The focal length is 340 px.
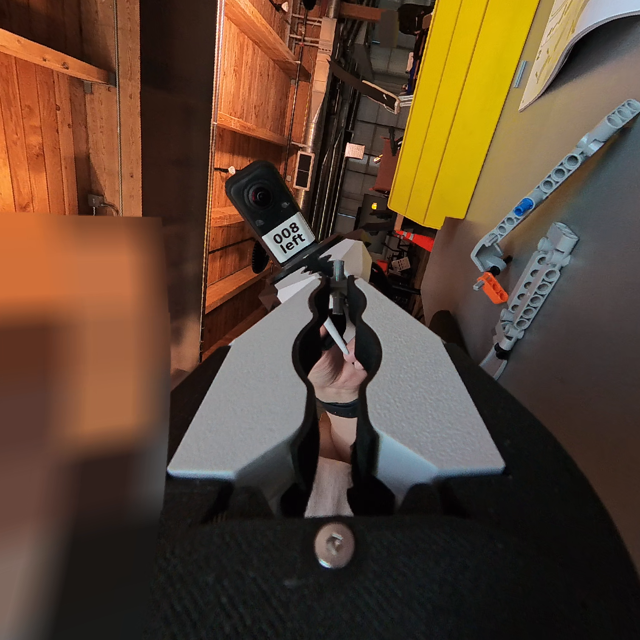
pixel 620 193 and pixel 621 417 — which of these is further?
pixel 620 193

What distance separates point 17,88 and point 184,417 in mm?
3460

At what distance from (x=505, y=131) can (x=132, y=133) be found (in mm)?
3372

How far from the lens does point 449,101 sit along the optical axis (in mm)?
371

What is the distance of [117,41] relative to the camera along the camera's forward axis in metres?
2.641

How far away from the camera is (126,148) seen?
2946 mm

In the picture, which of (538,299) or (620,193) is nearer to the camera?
(620,193)

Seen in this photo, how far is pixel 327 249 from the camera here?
26.0cm

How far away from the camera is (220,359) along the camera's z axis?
9.2 centimetres

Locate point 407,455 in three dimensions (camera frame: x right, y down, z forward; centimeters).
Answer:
(1.7, 2.6, 6.7)

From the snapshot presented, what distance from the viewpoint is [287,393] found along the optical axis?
0.081 meters

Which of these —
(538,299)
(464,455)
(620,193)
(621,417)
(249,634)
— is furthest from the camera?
(538,299)

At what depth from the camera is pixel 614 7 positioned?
0.146 metres

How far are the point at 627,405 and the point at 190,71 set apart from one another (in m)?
3.350

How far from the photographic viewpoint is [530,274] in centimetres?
18.5

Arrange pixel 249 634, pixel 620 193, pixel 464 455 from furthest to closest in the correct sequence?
1. pixel 620 193
2. pixel 464 455
3. pixel 249 634

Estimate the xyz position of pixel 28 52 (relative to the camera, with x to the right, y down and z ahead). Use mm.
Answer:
(-1760, -1637, 2130)

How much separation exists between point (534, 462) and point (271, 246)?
0.262 m

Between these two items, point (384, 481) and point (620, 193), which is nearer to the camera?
point (384, 481)

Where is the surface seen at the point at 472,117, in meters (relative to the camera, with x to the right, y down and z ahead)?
(0.177, -0.235, 0.375)

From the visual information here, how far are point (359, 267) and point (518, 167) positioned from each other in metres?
0.194

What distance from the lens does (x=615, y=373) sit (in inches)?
4.50

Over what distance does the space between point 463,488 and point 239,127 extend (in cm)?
533.8
